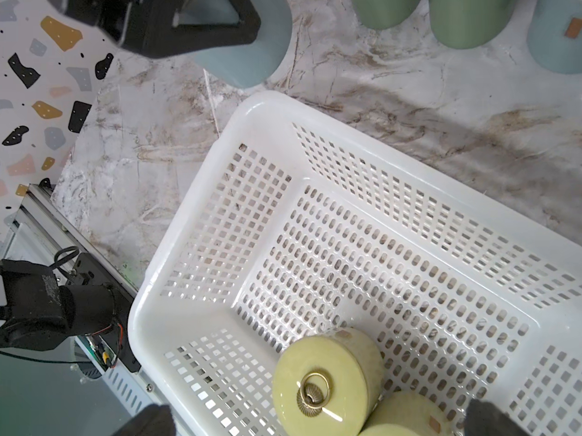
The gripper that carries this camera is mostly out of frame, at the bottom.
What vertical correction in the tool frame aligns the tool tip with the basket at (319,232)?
Shift 2.4 in down.
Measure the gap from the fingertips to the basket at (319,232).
Looks like 10.4 in.
